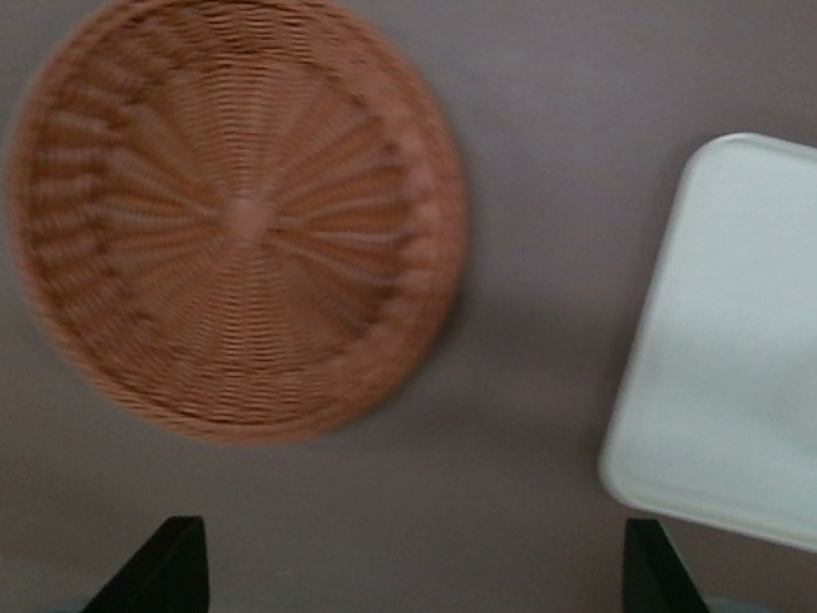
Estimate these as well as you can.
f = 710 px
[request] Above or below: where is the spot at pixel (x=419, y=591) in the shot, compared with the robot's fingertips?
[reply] below
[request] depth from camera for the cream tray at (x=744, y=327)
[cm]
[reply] 47.7
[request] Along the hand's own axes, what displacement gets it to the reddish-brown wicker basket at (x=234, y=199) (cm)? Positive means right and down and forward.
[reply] -14.9, -6.6, 33.4
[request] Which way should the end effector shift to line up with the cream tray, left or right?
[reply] right
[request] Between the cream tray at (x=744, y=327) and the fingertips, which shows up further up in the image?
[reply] the cream tray at (x=744, y=327)
